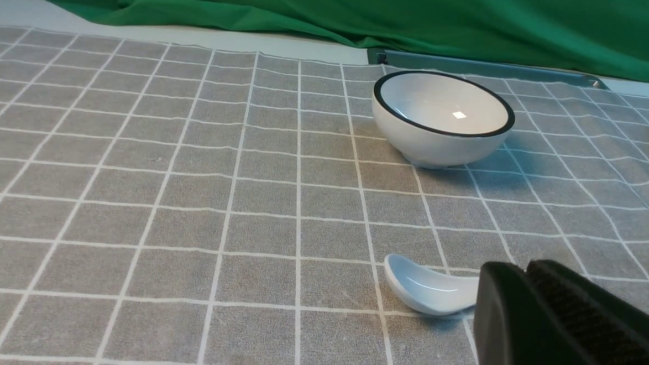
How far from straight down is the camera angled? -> ~54 degrees.
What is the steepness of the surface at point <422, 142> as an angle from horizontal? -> ~68 degrees.
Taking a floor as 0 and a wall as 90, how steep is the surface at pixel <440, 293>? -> ~15 degrees.
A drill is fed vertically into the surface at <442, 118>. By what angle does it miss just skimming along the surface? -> ~46 degrees.
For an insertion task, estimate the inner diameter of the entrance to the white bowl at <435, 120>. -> ~103 millimetres.
